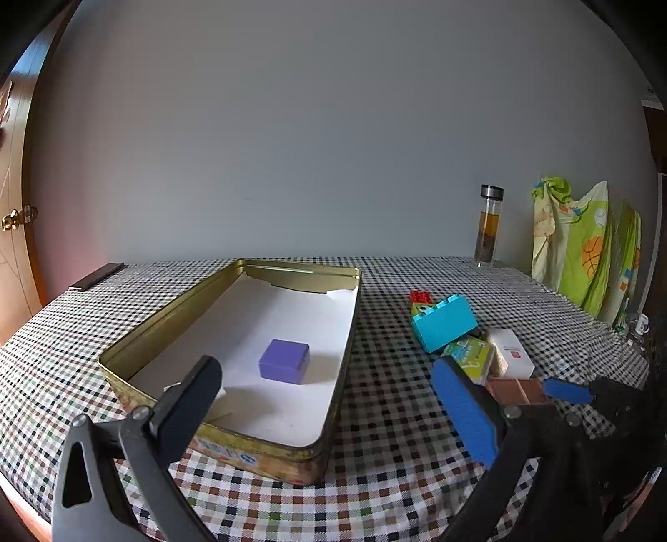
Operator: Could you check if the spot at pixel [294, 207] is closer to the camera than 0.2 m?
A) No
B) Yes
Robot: A
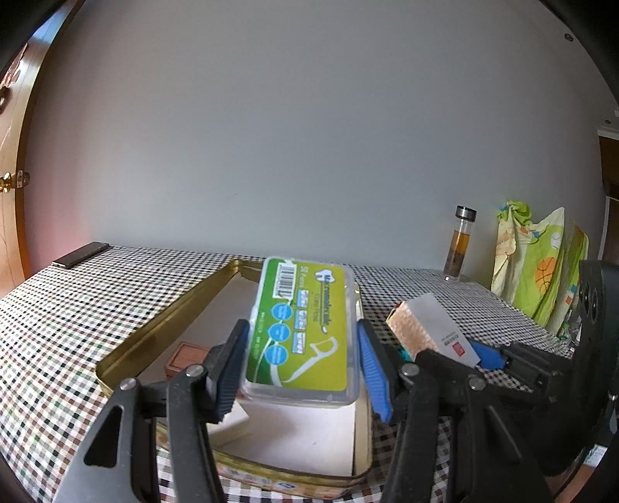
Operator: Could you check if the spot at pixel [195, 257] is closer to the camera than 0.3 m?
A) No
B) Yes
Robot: A
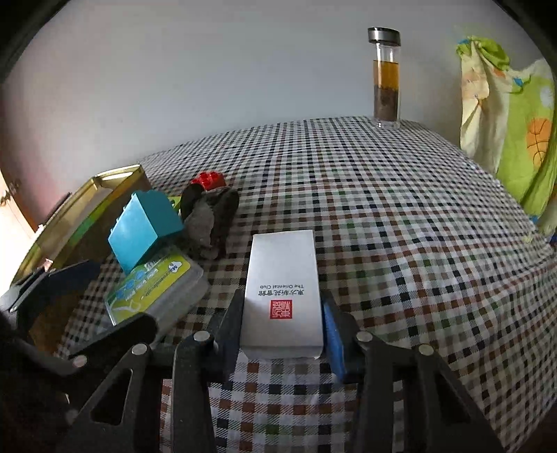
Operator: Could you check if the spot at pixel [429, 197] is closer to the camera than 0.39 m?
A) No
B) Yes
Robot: B
